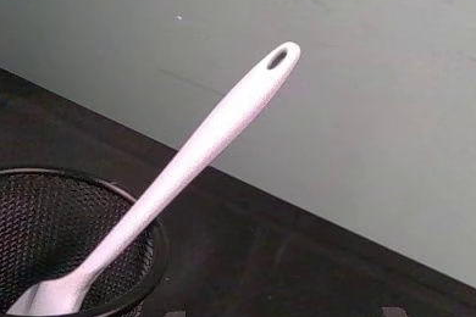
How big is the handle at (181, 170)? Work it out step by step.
True span ≈ 13.1 cm
Endpoints: (83, 275), (298, 45)
Apparent span = √((298 - 83)² + (275 - 45)²) = 315 px
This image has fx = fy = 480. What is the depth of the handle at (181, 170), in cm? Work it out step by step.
Depth = focal length · true span / apparent span = 480 · 13.1 / 315 = 20.0 cm
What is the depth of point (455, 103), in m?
0.664
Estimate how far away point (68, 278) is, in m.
0.203
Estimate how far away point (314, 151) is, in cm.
75.6
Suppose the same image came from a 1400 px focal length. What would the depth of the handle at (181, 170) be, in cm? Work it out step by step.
Depth = focal length · true span / apparent span = 1400 · 13.1 / 315 = 58.2 cm
